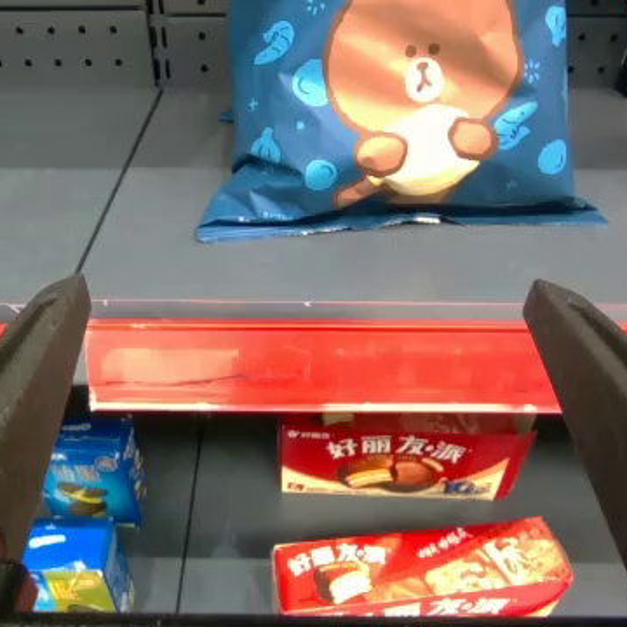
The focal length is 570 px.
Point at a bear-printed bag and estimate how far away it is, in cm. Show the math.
Location: (399, 103)
Edges: (235, 120), (567, 103)
Size in the image = √((567 − 235)² + (120 − 103)²) = 332 px
Real size ≈ 15.8 cm
Depth = focal length × real size / size in the image = 570 × 15.8 / 332 = 27.1 cm
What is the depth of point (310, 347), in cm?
24.4
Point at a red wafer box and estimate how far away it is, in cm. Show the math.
Location: (485, 568)
Edges: (274, 566), (568, 566)
Size in the image = 568 − 274 = 294 px
Real size ≈ 24.6 cm
Depth = focal length × real size / size in the image = 570 × 24.6 / 294 = 47.7 cm
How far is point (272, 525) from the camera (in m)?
0.609
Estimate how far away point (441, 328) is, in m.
0.240
